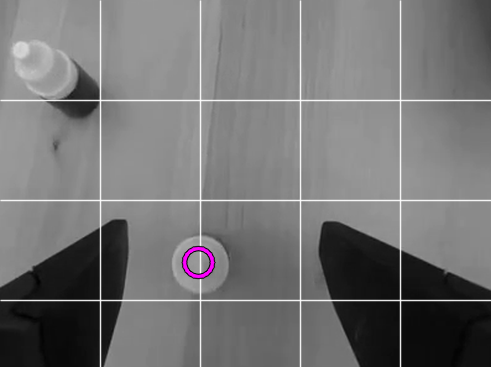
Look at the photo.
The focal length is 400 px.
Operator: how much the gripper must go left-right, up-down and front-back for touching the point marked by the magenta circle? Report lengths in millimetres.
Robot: Left: 8 mm, then down: 11 mm, then forward: 5 mm.
